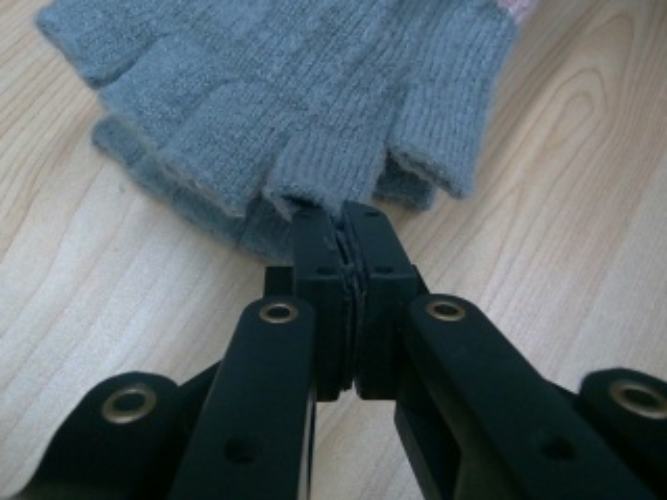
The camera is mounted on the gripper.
The picture puts the glove at x=280, y=94 at a depth of 0.129 m.
Between the spot at pixel x=380, y=453 and the spot at pixel x=96, y=140, the greater distance from the camera belongs to the spot at pixel x=96, y=140.
Measured in 3D, the distance from the glove at x=280, y=94 to the spot at pixel x=380, y=453 is 0.107 m.
From the viewpoint of this photo, the spot at pixel x=390, y=180 is 0.148 m away.
